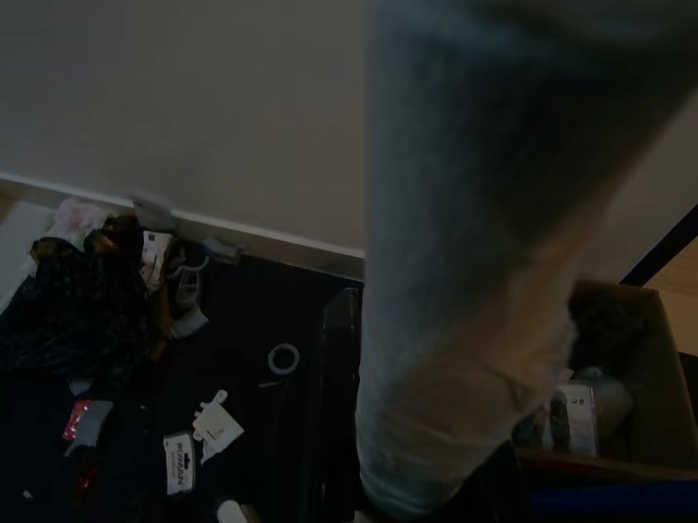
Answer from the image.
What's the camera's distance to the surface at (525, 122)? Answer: 4.2 cm
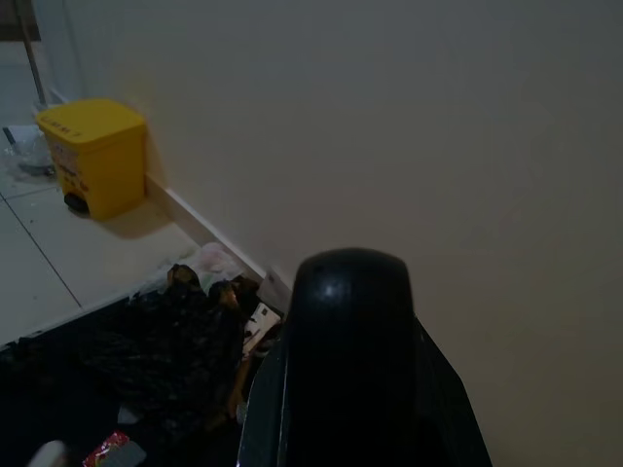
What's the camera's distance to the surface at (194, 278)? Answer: 73.9 cm
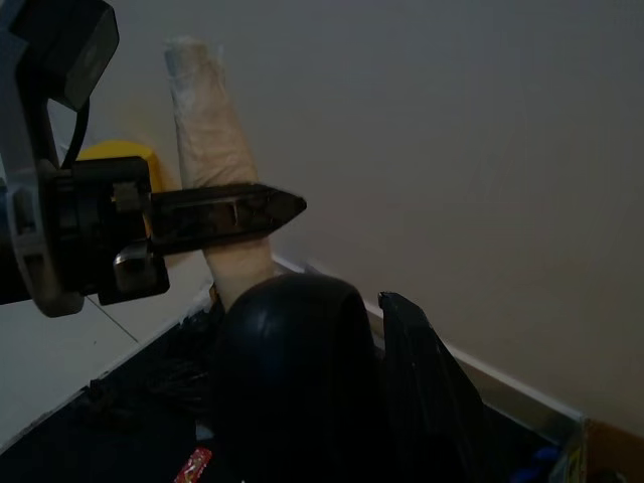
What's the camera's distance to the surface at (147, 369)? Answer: 70.6 cm
